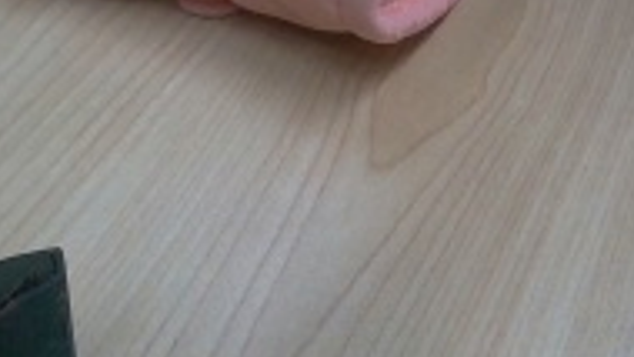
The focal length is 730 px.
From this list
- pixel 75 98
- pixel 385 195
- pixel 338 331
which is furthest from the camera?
pixel 75 98

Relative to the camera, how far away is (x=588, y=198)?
14.4 cm

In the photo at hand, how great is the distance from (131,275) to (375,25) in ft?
0.236

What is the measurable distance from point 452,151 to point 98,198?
2.91 inches

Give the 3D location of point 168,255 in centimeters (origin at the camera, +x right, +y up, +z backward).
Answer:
(-2.8, -1.5, -14.0)

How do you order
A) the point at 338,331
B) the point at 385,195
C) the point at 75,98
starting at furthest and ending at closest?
the point at 75,98
the point at 385,195
the point at 338,331

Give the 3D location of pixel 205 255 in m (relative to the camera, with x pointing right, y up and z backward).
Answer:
(-0.021, -0.015, -0.139)

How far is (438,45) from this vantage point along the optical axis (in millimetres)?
178

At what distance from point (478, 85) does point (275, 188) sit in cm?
5.5

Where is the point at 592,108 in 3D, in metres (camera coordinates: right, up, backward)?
(0.061, 0.015, -0.161)

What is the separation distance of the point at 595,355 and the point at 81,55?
0.443 feet

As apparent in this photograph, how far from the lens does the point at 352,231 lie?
0.464ft

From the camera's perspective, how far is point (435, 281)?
0.132 metres

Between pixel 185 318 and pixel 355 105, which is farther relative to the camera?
pixel 355 105

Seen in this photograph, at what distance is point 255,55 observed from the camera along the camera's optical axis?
0.585 ft

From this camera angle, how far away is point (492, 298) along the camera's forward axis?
0.129 metres

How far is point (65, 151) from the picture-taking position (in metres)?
0.160

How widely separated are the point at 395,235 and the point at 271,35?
68mm

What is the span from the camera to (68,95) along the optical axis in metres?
0.172

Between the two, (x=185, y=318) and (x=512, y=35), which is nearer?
(x=185, y=318)

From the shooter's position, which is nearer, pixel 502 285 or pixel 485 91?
pixel 502 285

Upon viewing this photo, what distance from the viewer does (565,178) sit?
14.8 cm

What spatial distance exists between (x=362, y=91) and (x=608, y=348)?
0.259 ft
